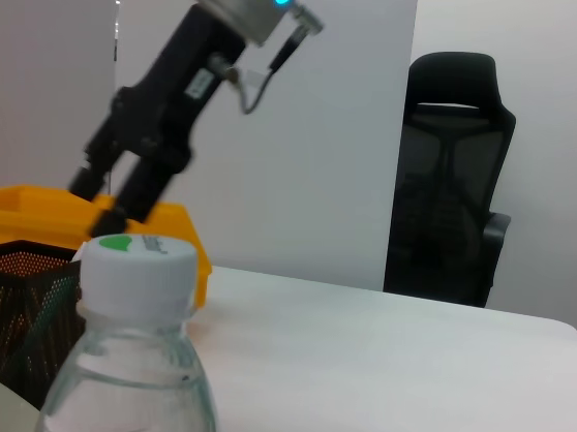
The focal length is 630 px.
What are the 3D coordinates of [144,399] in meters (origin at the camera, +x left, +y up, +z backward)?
(0.038, -0.049, -0.169)

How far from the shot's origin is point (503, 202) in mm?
2392

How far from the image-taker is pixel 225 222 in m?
0.879

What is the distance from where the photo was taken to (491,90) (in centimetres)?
222.0

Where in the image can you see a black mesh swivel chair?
(451, 208)

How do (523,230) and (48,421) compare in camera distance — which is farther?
(523,230)

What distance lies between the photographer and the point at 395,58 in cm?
82.0

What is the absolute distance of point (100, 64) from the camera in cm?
83.1

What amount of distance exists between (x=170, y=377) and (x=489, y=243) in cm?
176.4

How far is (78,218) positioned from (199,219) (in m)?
0.266

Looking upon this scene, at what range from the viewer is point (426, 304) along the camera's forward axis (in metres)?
0.778

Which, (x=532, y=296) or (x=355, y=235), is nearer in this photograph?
(x=355, y=235)

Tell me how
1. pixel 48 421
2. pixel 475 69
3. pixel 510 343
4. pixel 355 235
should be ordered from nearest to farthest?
pixel 48 421, pixel 510 343, pixel 355 235, pixel 475 69

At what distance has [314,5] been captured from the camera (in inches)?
32.23

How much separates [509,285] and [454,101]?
749mm

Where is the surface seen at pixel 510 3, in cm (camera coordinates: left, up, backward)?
(-79.2, 76.1, -227.2)

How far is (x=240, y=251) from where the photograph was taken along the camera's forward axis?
883 mm

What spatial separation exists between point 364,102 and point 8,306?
0.562m
